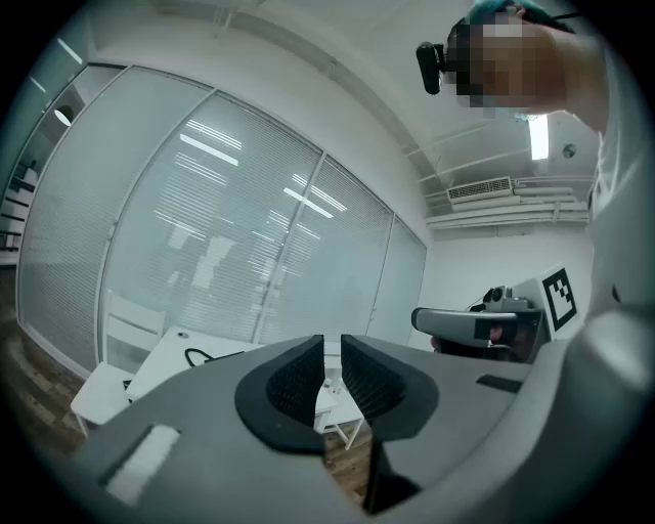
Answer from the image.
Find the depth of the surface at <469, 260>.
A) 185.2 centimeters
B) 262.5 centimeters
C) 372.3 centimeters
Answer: A
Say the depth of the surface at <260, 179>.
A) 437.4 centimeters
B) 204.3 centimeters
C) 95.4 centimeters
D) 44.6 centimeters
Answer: C
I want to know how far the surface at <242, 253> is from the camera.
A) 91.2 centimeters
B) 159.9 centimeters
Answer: A
